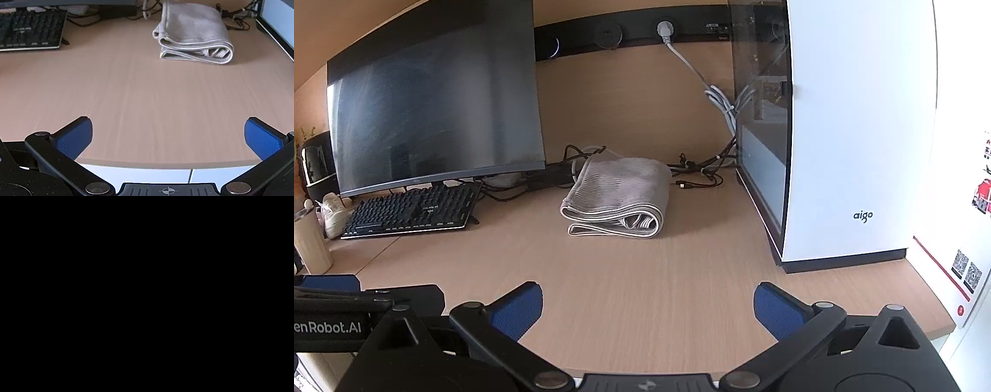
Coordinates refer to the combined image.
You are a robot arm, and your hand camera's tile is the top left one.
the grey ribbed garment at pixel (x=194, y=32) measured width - 0.162 meters
